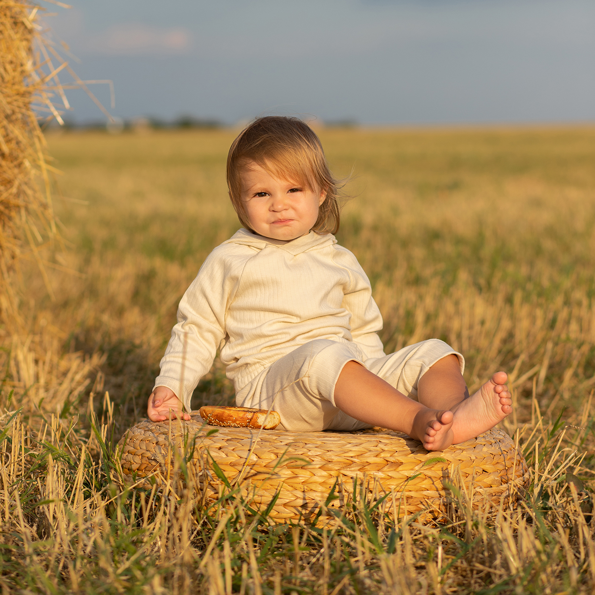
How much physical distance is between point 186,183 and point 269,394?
12022mm

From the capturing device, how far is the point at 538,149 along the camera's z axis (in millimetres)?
25922

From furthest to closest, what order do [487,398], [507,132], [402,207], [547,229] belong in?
[507,132], [402,207], [547,229], [487,398]

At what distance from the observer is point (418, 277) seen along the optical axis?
5.37 meters

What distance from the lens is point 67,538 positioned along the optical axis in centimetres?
174

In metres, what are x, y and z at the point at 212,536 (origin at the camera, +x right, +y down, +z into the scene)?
(-0.24, 0.67, 1.83)

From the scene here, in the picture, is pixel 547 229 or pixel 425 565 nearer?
pixel 425 565

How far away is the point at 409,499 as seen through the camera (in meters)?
1.99

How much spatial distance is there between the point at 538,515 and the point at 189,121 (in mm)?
78264

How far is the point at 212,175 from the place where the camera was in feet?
53.1

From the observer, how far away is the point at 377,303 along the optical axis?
15.1 ft

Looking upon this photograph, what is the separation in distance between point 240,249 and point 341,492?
106 centimetres

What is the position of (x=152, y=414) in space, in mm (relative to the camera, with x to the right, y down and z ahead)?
(-511, 411, 2301)

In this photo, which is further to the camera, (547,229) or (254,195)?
(547,229)

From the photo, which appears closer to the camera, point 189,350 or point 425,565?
point 425,565

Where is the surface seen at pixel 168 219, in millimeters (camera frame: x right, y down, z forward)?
(-1737, -1054, 8805)

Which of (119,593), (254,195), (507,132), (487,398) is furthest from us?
(507,132)

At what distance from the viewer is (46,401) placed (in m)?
3.12

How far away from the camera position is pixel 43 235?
7.77 metres

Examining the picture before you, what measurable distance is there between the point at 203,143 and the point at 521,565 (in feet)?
124

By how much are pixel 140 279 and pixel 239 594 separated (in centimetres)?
416

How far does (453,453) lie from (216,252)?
1188 millimetres

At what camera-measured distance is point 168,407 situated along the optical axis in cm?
234
